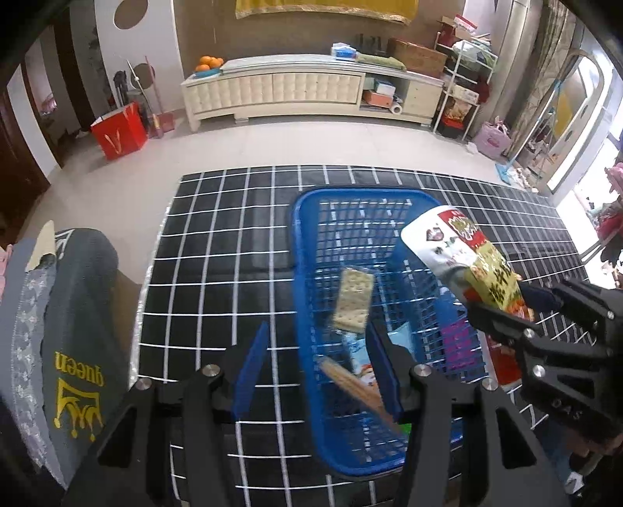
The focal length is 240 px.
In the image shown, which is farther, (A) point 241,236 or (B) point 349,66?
(B) point 349,66

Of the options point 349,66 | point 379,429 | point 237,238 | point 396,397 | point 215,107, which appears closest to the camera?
point 396,397

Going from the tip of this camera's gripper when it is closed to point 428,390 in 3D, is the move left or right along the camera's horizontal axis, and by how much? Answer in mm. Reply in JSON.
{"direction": "right", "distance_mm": 38}

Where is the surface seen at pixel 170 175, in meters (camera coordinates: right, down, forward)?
(-0.801, -0.476, 1.088)

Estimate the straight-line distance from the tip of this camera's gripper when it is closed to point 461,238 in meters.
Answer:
0.110

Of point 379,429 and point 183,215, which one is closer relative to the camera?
point 379,429

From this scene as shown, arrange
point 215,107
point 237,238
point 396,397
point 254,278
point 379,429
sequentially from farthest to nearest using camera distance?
point 215,107
point 237,238
point 254,278
point 379,429
point 396,397

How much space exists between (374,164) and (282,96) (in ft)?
2.410

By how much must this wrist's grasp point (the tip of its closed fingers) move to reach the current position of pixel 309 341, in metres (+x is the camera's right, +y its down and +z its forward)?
(-0.004, 0.023, 0.036)

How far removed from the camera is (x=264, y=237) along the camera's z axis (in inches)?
14.33

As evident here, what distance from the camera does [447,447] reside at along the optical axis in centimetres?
4.1

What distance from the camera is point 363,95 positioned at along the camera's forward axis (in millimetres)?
1326

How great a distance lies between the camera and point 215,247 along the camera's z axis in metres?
0.350

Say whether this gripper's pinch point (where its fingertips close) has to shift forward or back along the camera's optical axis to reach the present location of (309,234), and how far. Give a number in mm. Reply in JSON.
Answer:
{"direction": "forward", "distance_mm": 144}

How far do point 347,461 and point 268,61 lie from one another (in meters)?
1.657

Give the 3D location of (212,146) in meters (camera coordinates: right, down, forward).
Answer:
(-0.612, -0.687, 1.215)

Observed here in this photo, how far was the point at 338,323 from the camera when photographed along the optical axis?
289 millimetres

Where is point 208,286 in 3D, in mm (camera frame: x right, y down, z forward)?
(-152, 35, 317)

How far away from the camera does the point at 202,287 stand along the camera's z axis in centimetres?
31.6

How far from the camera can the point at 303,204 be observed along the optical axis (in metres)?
0.234

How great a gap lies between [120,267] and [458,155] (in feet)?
6.929

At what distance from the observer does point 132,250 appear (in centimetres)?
85.1

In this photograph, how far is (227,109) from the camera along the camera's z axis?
1.240 m

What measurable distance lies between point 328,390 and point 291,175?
0.376 meters

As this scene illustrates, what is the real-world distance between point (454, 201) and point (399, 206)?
270 mm

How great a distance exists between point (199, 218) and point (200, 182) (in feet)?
0.332

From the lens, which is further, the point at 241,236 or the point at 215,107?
the point at 215,107
